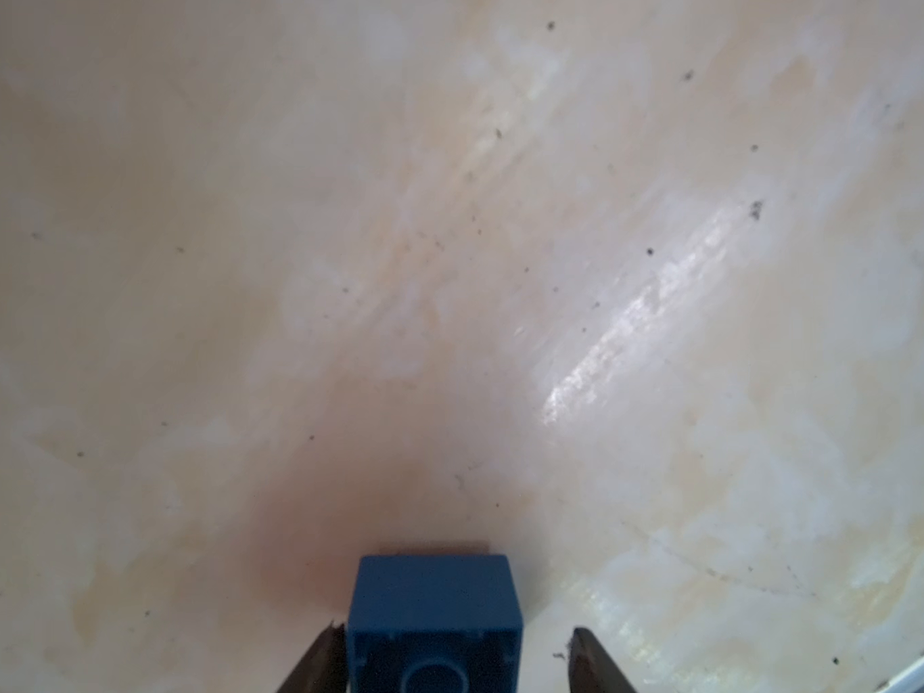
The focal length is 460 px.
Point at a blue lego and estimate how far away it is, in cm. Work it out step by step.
Position in the image: (433, 628)
Endpoints: (348, 660), (519, 654)
Size in the image = sqrt((519 - 348)^2 + (660 - 654)^2) = 171 px
Actual size ≈ 3.1 cm
Distance from the camera = focal length * actual size / size in the image = 460 * 3.1 / 171 = 8.3 cm
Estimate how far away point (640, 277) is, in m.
0.089
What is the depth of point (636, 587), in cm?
11.1
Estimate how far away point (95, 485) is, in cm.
9.4
